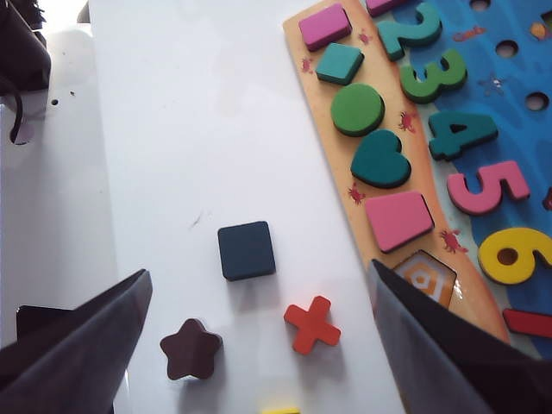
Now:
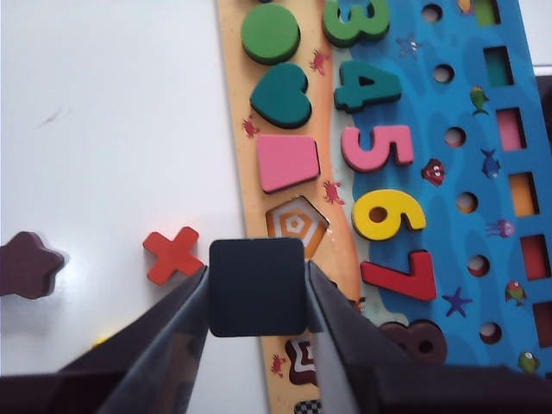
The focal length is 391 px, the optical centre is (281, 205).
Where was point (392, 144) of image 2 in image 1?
[503, 181]
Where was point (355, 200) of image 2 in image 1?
[478, 245]
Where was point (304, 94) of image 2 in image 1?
[400, 153]
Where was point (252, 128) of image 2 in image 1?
[358, 195]
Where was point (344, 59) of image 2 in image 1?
[431, 113]
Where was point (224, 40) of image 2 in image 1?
[318, 126]
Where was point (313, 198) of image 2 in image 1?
[433, 251]
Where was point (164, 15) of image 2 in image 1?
[265, 119]
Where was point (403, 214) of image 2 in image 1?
[535, 251]
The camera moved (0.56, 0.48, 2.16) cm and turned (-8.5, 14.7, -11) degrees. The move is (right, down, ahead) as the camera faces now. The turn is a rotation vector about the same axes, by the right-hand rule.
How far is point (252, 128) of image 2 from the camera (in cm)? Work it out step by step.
Same point in image 1: (358, 195)
Lens distortion: small
Without the rotation = (358, 195) rotated by (8.5, -14.7, 11) degrees = (264, 142)
Shift in y = 142 − 128 = 14 px
Pixels from centre = 142 − 205 = -63 px
Depth = (focal length × move down − pixels from centre × move ahead) ÷ shift = (391 × 0.48 − (-63) × 2.16) ÷ 14 = (187.68 − (-136.08)) ÷ 14 = 323.76 ÷ 14 = 23.1 cm
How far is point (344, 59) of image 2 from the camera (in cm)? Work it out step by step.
Same point in image 1: (431, 113)
Lens distortion: small
Without the rotation = (431, 113) rotated by (8.5, -14.7, 11) degrees = (348, 79)
Shift in y = 79 − 59 = 20 px
Pixels from centre = 79 − 205 = -126 px
Depth = (focal length × move down − pixels from centre × move ahead) ÷ shift = (391 × 0.48 − (-126) × 2.16) ÷ 20 = (187.68 − (-272.16)) ÷ 20 = 459.84 ÷ 20 = 23.0 cm
